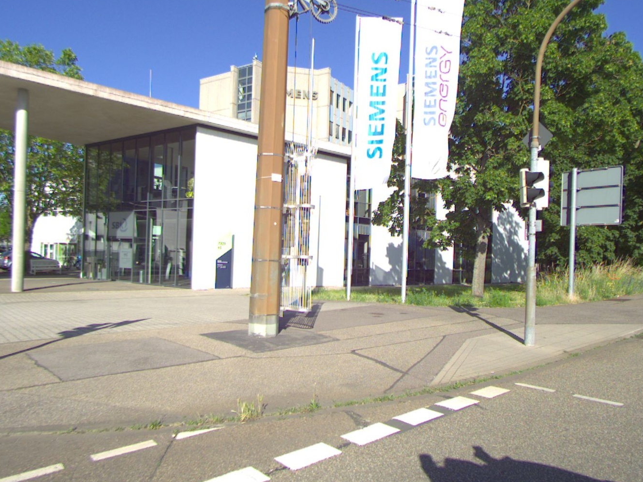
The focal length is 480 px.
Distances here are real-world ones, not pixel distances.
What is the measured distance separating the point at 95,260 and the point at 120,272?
3.66m

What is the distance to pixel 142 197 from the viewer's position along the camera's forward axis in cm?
2794

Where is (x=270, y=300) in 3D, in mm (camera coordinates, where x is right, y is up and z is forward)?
(-887, -994, 8269)

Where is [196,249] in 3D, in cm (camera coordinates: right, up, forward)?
(-604, -38, 2288)

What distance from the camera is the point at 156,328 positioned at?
9086 mm

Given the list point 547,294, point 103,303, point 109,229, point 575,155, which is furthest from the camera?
point 109,229

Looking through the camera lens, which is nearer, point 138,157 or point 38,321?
point 38,321

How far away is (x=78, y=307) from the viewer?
13.5m

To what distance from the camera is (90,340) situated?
7.75 meters

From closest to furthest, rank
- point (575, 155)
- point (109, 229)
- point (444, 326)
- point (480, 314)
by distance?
point (444, 326), point (480, 314), point (575, 155), point (109, 229)

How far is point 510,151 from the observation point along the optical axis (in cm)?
1562

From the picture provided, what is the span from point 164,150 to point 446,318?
1845 cm

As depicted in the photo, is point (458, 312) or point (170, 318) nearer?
point (170, 318)

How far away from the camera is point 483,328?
951 centimetres

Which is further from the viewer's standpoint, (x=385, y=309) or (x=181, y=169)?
(x=181, y=169)

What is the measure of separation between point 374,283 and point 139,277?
1459 cm

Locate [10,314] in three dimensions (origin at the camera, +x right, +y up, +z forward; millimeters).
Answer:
(-7601, -1737, 11420)

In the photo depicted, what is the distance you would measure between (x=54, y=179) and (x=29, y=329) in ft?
97.8

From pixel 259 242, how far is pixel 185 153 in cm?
2027

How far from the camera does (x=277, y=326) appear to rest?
9.39 m

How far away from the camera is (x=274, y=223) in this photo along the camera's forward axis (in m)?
8.31

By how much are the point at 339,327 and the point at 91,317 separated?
235 inches

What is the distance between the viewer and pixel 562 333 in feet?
30.8
